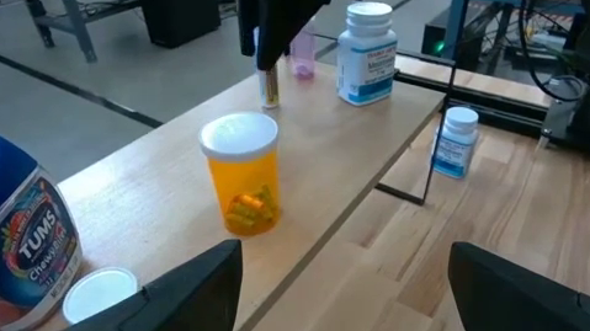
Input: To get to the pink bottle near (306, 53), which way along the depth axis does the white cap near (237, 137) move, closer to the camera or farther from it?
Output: farther
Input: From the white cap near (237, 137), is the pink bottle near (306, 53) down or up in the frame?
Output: up
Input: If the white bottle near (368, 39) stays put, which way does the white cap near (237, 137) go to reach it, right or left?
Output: right
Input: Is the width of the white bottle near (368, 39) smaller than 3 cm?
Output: No.
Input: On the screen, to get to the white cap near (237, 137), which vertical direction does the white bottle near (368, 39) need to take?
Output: down
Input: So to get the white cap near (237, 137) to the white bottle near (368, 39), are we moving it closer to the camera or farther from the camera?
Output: farther
